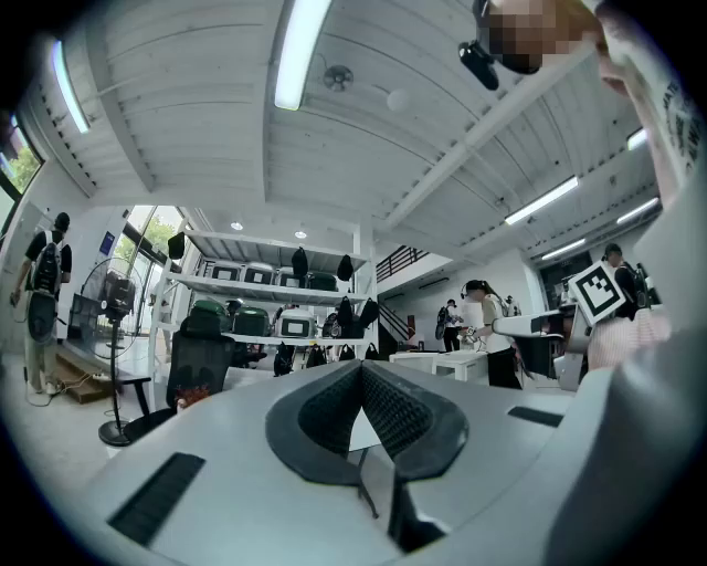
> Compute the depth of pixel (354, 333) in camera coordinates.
The camera sees pixel (354, 333) at a depth of 1.64 meters.
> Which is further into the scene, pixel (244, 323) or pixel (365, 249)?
Given pixel (244, 323) and pixel (365, 249), the farther one from the lens is pixel (365, 249).
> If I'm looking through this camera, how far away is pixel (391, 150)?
The camera's distance to pixel (391, 150) comes out to 1.54 meters.
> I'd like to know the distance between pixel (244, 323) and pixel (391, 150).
Going straight from pixel (244, 323) to pixel (391, 150) covers 2.24 meters.
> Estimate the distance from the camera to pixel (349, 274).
The z-distance from the camera to pixel (349, 274) is 1.56 meters.
